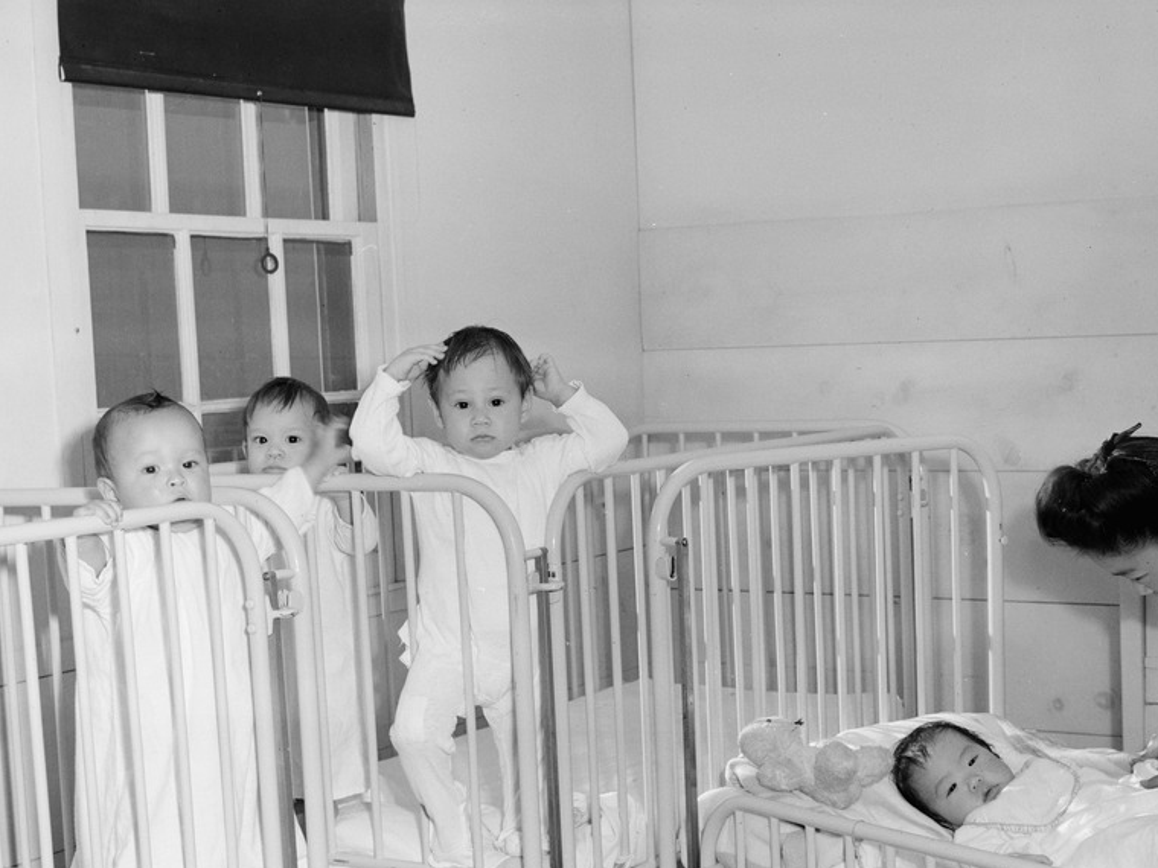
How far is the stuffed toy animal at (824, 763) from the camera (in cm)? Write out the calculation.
Edges: (738, 733), (881, 780)
Real size ≈ 20.9 cm
Size in the image = √((881 − 738)² + (780 − 733)²) = 151 px
Focal length ≈ 1670 px
Distance = focal length × real size ÷ size in the image = 1670 × 20.9 ÷ 151 = 231.1 cm
